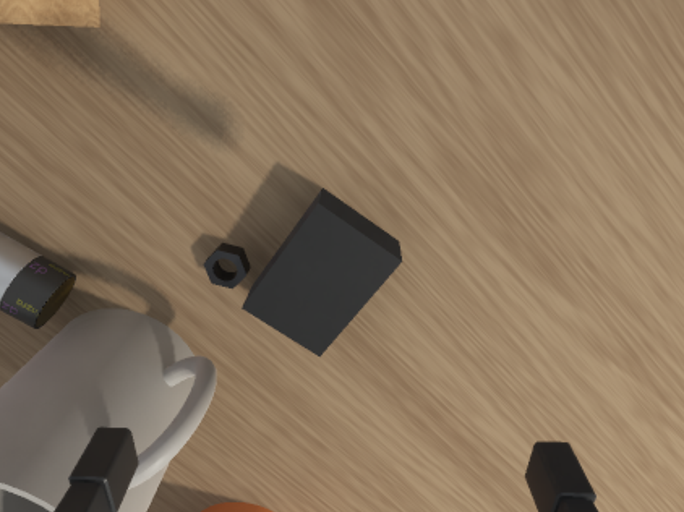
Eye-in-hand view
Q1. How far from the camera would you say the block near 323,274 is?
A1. 22.7 centimeters

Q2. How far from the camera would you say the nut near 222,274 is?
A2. 25.2 centimeters

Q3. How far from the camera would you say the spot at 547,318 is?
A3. 25.8 centimeters

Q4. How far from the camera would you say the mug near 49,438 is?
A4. 18.5 centimeters

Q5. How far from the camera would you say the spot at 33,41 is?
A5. 21.5 centimeters

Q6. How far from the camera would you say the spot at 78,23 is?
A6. 19.5 centimeters

